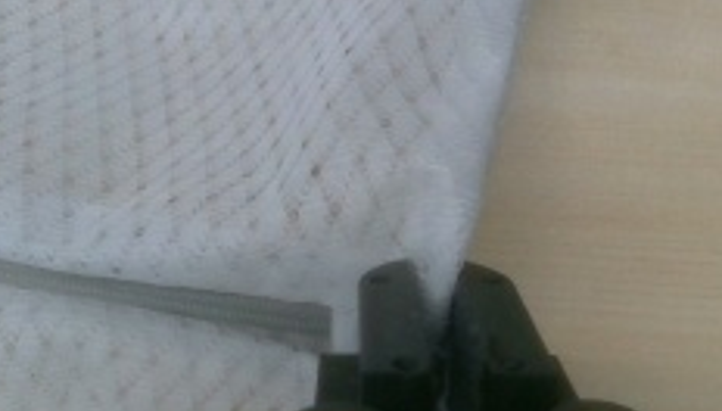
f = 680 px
- In three-dimensional space, how far apart are the spot at pixel 247,372 and the zipper at 17,275?
- 2.4 inches or so.
- In three-dimensional space, how far apart are the spot at pixel 462,278 and the spot at pixel 427,166?
- 1.2 inches or so.
- In three-dimensional space, how far apart are the spot at pixel 368,1 and the spot at pixel 620,57?
- 2.6 inches or so.
- In three-dimensional space, how far apart are the spot at pixel 172,175 and the spot at pixel 543,63?
- 3.8 inches or so.
- From the camera, how far is the zipper at 17,275?
- Roughly 6.4 inches from the viewpoint.
- Quick sanity check: the spot at pixel 620,57 more than 9.1 inches out from the camera?
- no
- Find which of the spot at pixel 427,166 and the spot at pixel 462,278 lies farther from the camera.
- The spot at pixel 427,166 lies farther out.
- Range to the spot at pixel 543,63?
- It's 7.0 inches away.
